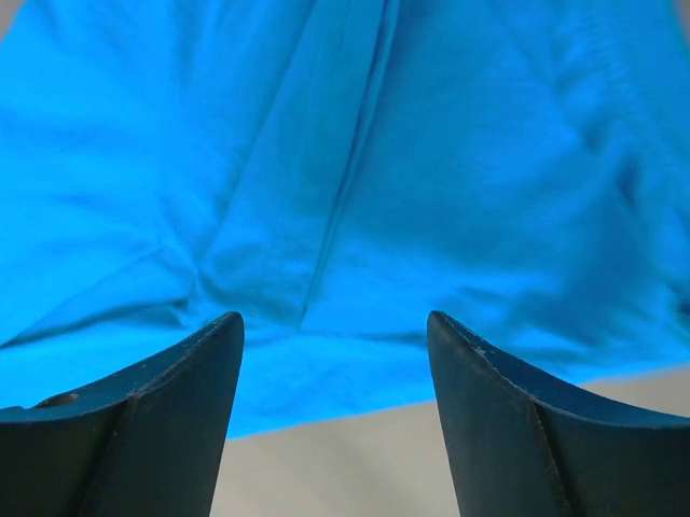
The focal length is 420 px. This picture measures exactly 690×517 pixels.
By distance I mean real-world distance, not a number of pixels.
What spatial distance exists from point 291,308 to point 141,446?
0.119 metres

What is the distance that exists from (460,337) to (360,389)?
0.121 metres

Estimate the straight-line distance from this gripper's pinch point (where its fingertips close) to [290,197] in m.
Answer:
0.056

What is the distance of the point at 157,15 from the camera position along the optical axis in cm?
15.4

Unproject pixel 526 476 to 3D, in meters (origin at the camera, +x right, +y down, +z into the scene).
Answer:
(0.031, 0.036, 0.071)

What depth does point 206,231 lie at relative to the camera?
7.66 inches

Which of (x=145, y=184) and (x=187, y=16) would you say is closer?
(x=187, y=16)

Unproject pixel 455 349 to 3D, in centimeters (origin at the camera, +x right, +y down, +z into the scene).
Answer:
(3.0, 2.4, 11.4)

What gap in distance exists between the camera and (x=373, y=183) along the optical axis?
0.539ft

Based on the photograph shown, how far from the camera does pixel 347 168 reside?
16.3 centimetres

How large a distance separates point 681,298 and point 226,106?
0.184 m

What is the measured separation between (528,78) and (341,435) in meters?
0.209

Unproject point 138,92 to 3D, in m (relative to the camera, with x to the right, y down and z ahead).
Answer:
(-0.084, -0.070, 0.171)

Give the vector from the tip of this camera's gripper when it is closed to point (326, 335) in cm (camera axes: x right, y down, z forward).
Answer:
(-0.6, 1.6, 6.0)

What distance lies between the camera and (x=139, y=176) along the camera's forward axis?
0.625 ft

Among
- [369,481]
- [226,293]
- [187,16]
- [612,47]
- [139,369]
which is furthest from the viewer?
[369,481]

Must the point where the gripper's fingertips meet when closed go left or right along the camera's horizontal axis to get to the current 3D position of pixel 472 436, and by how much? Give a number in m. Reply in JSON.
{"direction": "right", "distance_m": 0.034}

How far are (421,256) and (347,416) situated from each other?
0.385 feet

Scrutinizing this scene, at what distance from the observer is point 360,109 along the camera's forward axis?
0.152m

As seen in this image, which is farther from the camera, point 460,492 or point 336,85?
point 336,85

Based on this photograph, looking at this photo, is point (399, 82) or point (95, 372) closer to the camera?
point (399, 82)

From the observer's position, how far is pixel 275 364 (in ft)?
0.756

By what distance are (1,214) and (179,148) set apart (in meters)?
0.128

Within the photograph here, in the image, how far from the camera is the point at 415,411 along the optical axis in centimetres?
22.7

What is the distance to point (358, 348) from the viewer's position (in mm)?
209

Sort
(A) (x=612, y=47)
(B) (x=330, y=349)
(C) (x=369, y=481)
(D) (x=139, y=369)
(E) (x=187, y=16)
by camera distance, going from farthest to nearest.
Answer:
(C) (x=369, y=481), (B) (x=330, y=349), (E) (x=187, y=16), (A) (x=612, y=47), (D) (x=139, y=369)

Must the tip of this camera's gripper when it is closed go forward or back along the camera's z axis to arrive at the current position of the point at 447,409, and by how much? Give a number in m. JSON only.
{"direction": "back", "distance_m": 0.029}
